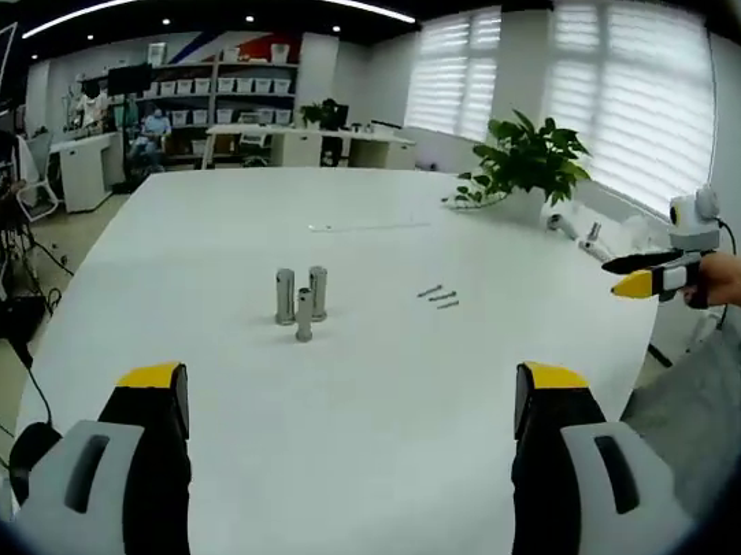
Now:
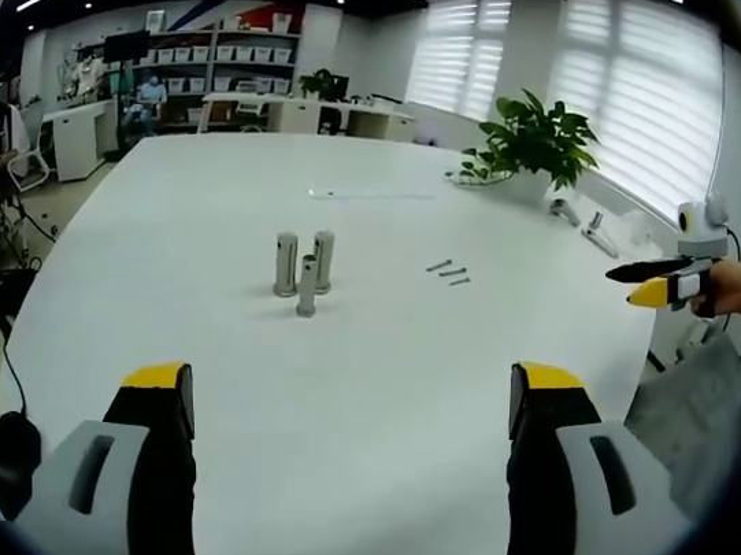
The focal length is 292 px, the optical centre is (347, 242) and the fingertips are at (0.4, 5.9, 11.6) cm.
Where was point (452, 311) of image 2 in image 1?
[444, 334]
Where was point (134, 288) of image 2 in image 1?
[145, 318]
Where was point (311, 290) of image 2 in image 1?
[307, 318]
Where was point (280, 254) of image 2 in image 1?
[279, 287]
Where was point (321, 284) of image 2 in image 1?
[317, 313]
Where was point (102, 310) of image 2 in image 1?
[114, 337]
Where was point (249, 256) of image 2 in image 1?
[250, 288]
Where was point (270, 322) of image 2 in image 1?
[271, 349]
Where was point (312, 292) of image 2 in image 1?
[309, 320]
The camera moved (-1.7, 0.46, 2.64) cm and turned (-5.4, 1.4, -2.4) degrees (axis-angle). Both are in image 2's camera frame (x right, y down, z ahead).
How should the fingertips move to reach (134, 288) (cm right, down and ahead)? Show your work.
Same point in image 1: (145, 318)
Lens distortion: too large to triangulate
Estimated depth ~ 24.6 cm
Right of the camera ~ -22.5 cm
Down from the camera ~ 4.9 cm
Offset = (right, down, depth) - fingertips = (-22.5, 4.9, 24.6) - (0.4, 5.9, 11.6) = (-22.9, -1.0, 13.0) cm
Between the fingers? no
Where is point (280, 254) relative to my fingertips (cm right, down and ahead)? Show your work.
Same point in image 1: (279, 287)
Lens distortion: too large to triangulate
Estimated depth ~ 26.9 cm
Right of the camera = (x - centre x) * depth / focal length = (280 - 347) * 26.9 / 292 = -6.2 cm
Down from the camera = (y - centre y) * depth / focal length = (254 - 242) * 26.9 / 292 = 1.1 cm
Offset = (right, down, depth) - fingertips = (-6.2, 1.1, 26.9) - (0.4, 5.9, 11.6) = (-6.6, -4.8, 15.3) cm
Between the fingers? no
